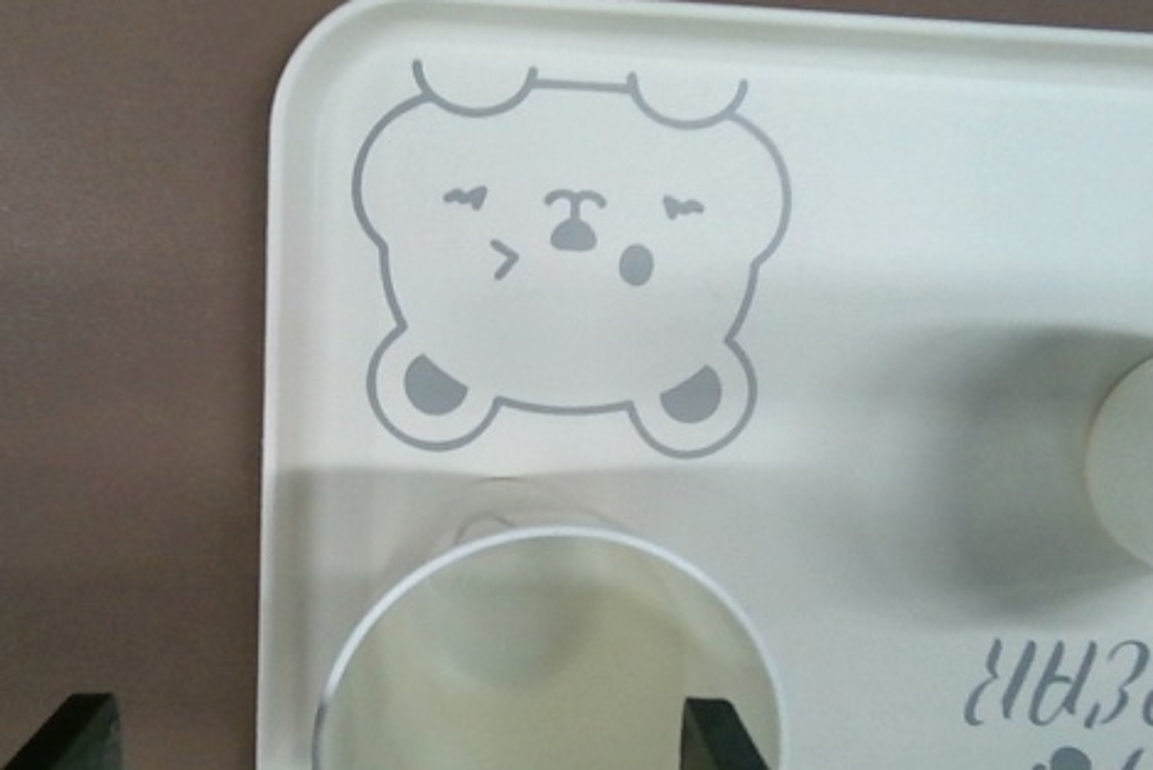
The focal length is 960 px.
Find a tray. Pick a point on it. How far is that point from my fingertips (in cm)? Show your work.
Where the fingertips would meet: at (400, 750), depth ~ 16.4 cm
Tray: at (800, 291), depth ~ 23.0 cm
Forward = object depth - fingertip depth = 23.0 - 16.4 = 6.6 cm
Right of the fingertips ~ 9.2 cm
Down from the fingertips ~ -8.6 cm
Straight-line distance = sqrt(forward**2 + right**2 + down**2) = sqrt(6.6**2 + 9.2**2 + (-8.6)**2) = 14.2 cm
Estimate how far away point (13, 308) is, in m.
0.223
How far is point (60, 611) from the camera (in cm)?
23.1
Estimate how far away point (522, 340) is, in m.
0.227
